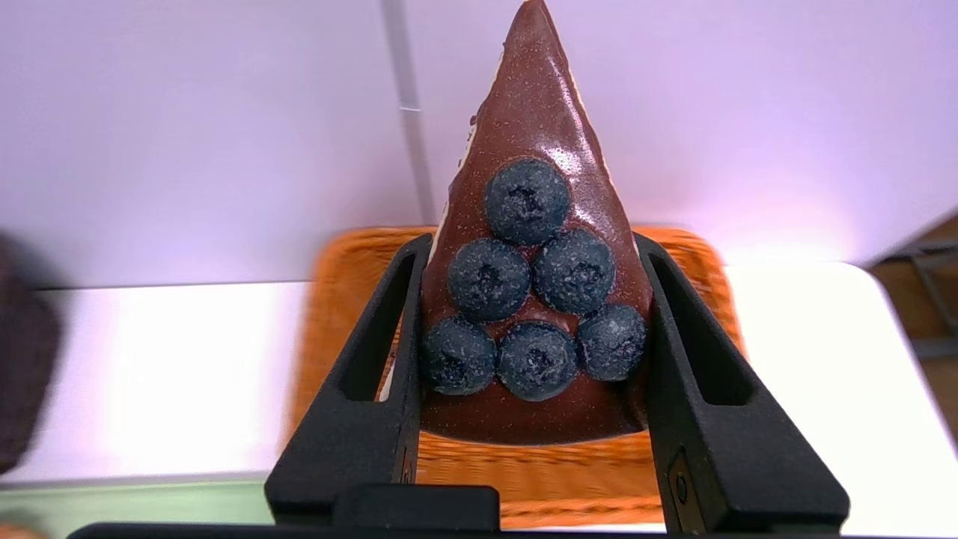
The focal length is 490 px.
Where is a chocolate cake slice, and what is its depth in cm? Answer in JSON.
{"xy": [537, 290], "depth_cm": 10.2}
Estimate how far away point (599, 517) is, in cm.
27.8
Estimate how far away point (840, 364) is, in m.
0.42
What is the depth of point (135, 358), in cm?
41.7
